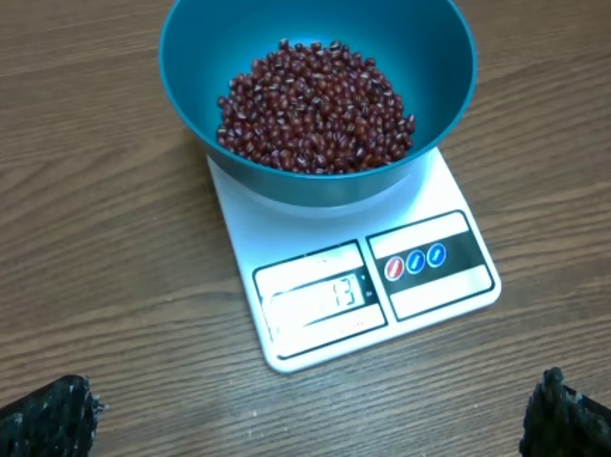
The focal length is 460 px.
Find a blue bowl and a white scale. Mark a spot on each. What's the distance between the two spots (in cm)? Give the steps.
Blue bowl: at (399, 23), depth ~ 29.1 cm
White scale: at (362, 270), depth ~ 27.8 cm
Gap across the image ~ 15.9 cm
Depth gap = 29.1 - 27.8 = 1.3 cm
Total distance = sqrt(gap across the image**2 + depth gap**2) = sqrt(15.9**2 + 1.3**2) = 16.0 cm
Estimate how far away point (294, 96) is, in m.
0.292
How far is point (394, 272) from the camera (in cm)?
28.0
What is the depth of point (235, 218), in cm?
28.5
